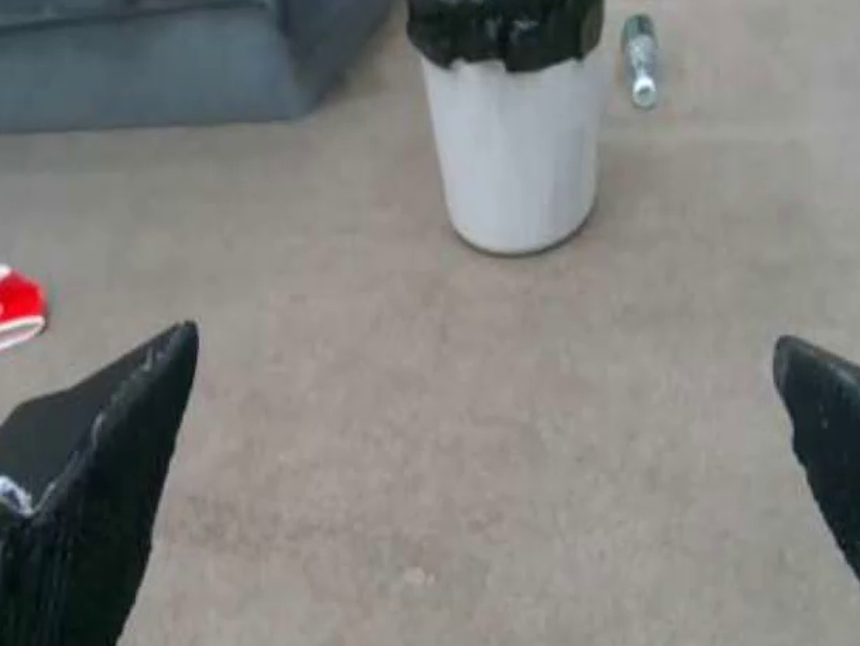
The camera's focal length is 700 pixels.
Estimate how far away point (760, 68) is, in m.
1.060
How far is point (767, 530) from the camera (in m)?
0.566
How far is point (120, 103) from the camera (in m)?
1.355
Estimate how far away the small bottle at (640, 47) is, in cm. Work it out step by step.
True span ≈ 14.0 cm
Edges: (640, 14), (640, 108)
Span in the image = 108 − 14 = 94 px
Depth = focal length × true span ÷ span in the image = 700 × 14.0 ÷ 94 = 104.3 cm
